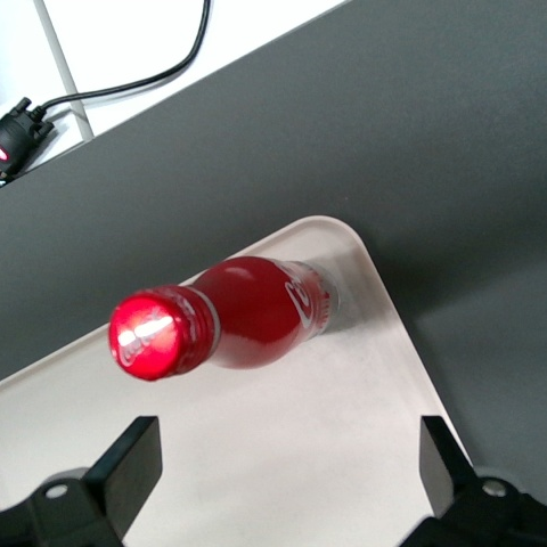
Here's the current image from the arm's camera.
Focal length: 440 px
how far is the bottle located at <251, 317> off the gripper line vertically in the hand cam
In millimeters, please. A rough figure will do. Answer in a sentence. The up/down offset of the bottle located at <251, 317> from the tool axis, in the tool frame, is 35 millimeters up.
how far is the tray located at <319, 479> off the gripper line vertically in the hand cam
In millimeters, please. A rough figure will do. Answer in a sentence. The up/down offset of the tray located at <319, 479> from the tool axis, in the tool frame, is 107 millimeters down.
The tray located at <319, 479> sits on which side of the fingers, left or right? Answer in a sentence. Relative to the end effector, the tray located at <319, 479> falls on the right.
